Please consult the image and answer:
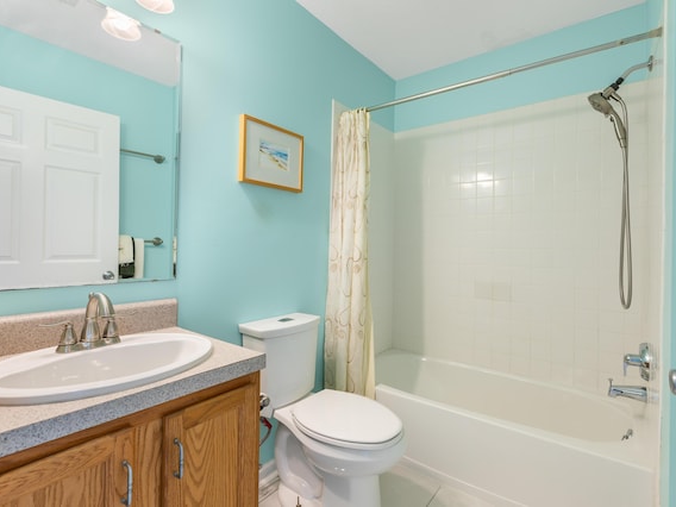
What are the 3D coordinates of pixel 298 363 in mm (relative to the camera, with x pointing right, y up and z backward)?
(-182, -512, -1556)

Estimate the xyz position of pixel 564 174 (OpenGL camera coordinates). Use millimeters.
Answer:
(1345, 468, -1906)

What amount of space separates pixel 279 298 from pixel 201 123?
86 centimetres

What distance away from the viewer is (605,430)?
1.66m

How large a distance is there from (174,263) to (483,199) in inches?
73.8

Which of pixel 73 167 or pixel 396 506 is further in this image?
pixel 396 506

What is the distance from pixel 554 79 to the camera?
1.94m

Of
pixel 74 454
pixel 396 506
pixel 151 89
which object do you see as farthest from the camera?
pixel 396 506

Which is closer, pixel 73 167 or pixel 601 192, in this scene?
pixel 73 167

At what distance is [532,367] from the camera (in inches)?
78.8

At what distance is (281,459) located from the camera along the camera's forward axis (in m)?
1.54

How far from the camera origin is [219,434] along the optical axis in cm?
89

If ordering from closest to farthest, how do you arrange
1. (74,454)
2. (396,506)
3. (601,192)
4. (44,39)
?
(74,454)
(44,39)
(396,506)
(601,192)

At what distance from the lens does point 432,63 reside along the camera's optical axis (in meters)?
2.30

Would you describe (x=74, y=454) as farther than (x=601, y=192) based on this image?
No

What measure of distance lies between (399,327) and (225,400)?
1.85 meters

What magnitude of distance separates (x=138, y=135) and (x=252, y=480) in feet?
3.96

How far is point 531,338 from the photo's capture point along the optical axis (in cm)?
202

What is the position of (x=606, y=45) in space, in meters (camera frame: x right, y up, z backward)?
(1.11, 0.86, -1.32)

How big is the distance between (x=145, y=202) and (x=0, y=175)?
37cm

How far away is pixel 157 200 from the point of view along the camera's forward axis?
128 centimetres

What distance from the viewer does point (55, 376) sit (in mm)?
896

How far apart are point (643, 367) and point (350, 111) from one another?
75.6 inches
